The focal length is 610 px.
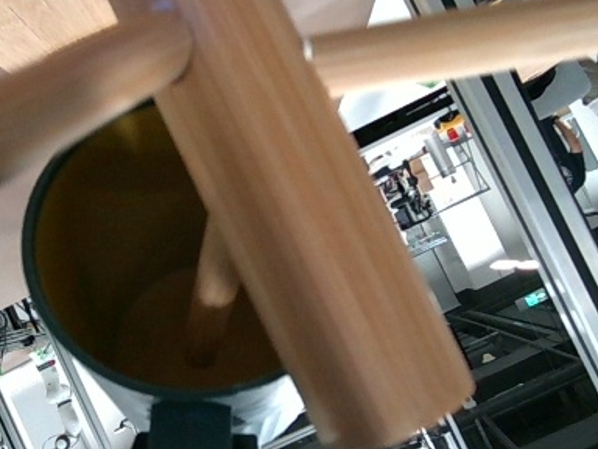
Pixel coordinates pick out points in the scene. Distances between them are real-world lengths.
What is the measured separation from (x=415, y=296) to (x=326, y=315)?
0.01m

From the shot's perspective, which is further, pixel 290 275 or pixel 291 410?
pixel 291 410

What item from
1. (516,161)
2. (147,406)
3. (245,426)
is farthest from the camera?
(516,161)

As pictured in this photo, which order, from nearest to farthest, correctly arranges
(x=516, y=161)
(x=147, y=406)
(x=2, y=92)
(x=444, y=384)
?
(x=2, y=92)
(x=444, y=384)
(x=147, y=406)
(x=516, y=161)

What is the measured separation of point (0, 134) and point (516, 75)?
55.4 cm

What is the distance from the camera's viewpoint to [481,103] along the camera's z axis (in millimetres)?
547

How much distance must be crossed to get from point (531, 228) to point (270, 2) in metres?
0.50

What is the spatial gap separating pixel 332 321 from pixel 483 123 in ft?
1.65

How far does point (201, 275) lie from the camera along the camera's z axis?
0.13 m

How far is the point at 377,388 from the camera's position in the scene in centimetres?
8.2

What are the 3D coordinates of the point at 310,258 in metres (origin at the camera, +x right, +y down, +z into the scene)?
(0.001, 0.005, 0.083)

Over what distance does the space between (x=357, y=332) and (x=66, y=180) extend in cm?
9.4

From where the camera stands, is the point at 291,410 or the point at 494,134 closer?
the point at 291,410

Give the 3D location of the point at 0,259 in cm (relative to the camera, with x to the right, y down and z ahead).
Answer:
(-59.3, 6.9, 114.3)

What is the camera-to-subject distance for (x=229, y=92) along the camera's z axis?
0.279 feet

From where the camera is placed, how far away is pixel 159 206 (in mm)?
179

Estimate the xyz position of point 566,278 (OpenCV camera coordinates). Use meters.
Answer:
(0.226, 0.047, 0.537)

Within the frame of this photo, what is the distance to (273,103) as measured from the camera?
8.5cm

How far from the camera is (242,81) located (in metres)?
0.09

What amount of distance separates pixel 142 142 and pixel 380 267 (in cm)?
9.3

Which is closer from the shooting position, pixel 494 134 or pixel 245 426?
pixel 245 426

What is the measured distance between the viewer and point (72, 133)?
0.07 meters

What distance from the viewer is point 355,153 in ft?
0.29
